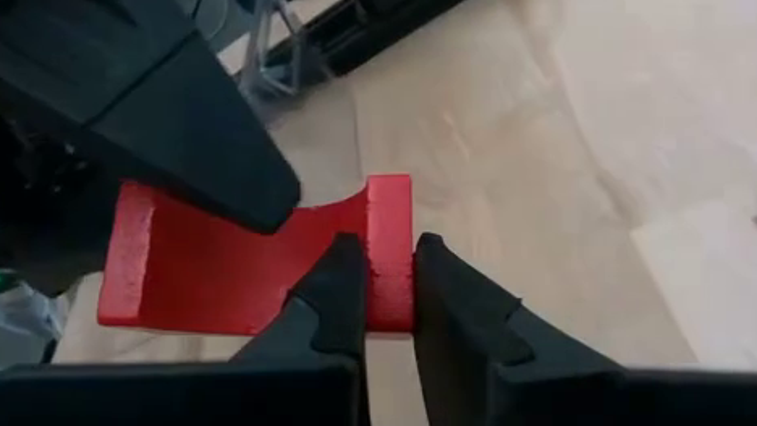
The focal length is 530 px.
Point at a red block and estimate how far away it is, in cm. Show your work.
Pixel: (202, 276)
Edges: (107, 259), (411, 253)
Apparent size = sqrt((411 - 107)**2 + (259 - 253)**2) = 304 px
Real size ~ 5.9 cm
Depth = focal length * real size / apparent size = 530 * 5.9 / 304 = 10.3 cm
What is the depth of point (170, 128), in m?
0.09
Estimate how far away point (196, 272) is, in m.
0.11
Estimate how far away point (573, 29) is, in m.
0.28
